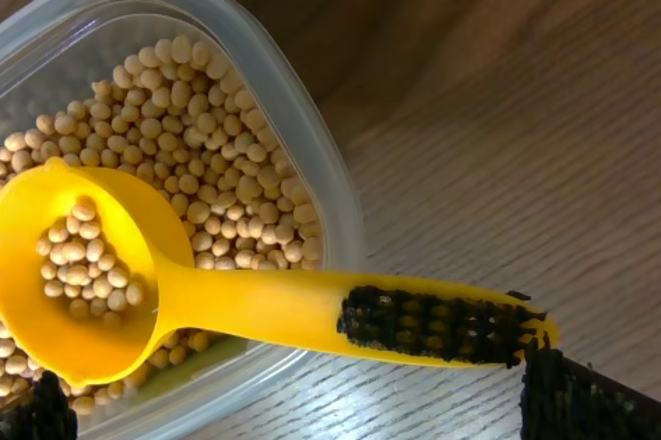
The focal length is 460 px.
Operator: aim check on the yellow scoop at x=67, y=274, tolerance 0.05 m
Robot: no
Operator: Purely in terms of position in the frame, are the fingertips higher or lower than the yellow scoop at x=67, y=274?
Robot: lower
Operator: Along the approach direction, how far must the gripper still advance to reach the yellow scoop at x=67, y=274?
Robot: 0.066 m
